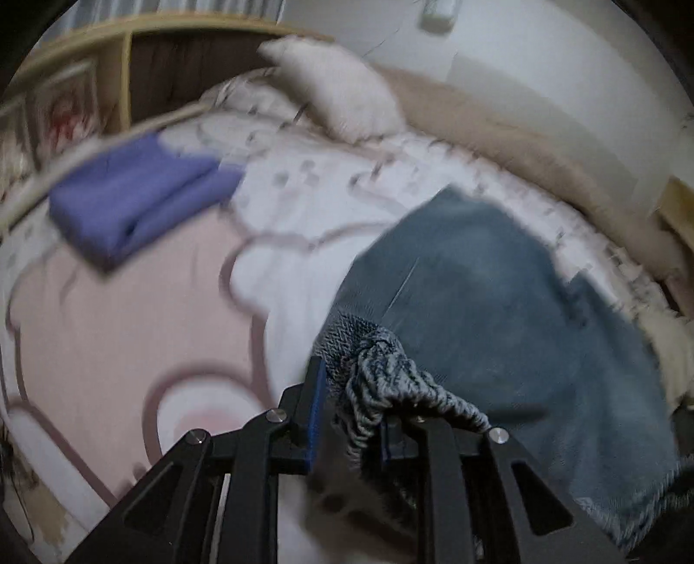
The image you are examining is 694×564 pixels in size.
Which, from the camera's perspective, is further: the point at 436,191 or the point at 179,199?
the point at 436,191

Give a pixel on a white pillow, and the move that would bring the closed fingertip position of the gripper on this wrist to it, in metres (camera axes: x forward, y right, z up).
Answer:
(343,96), offset (0.341, 0.000, 0.482)

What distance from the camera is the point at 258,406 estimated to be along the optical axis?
0.14 metres

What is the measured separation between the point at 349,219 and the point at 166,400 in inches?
10.60

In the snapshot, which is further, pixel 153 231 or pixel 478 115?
pixel 478 115

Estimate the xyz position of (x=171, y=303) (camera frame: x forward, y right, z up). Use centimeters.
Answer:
(17.4, -13.1, -0.5)

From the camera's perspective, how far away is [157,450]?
0.345 ft

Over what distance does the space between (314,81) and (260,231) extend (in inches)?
18.18

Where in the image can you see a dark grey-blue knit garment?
(490, 282)

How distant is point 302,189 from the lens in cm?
34.5

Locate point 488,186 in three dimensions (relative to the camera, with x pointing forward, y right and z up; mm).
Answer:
(560, 364, 278)

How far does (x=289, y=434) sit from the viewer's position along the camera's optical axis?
7.2cm

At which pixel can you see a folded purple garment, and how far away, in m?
[130, 200], 0.188 m

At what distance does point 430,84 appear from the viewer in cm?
76.4

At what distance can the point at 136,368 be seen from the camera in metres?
0.13

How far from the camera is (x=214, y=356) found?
0.518 ft

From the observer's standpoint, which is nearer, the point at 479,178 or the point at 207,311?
the point at 207,311

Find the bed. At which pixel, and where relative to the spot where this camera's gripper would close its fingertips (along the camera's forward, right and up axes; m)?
(130, 330), offset (0.017, -0.155, 0.010)

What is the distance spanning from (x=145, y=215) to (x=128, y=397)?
0.16 metres

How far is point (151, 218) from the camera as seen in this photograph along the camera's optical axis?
0.638 ft

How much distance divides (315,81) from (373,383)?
0.64 metres

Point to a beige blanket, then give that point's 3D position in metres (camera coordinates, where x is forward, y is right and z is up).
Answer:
(521, 139), at (0.672, 0.637, 0.565)
